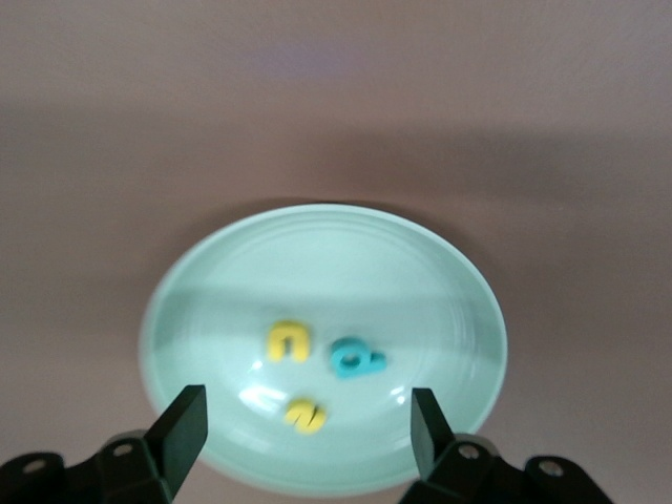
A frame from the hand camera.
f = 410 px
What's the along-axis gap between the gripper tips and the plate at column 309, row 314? 7.4 cm
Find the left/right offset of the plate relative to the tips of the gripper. left: 0.5 cm
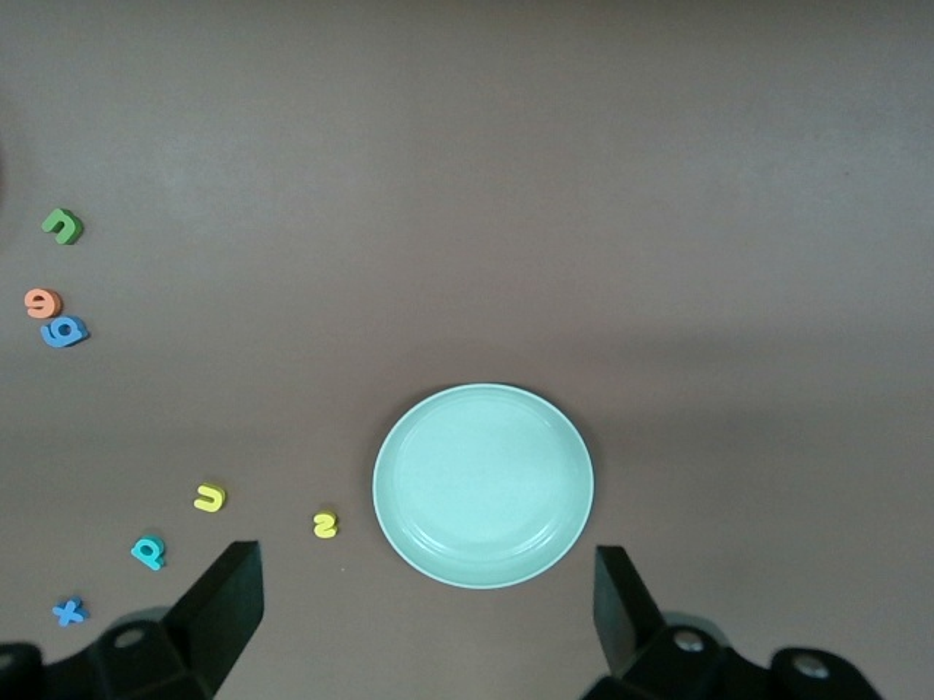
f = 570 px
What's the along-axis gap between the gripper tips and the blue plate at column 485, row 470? 35.1 cm
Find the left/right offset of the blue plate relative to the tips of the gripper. right: 2.8 cm
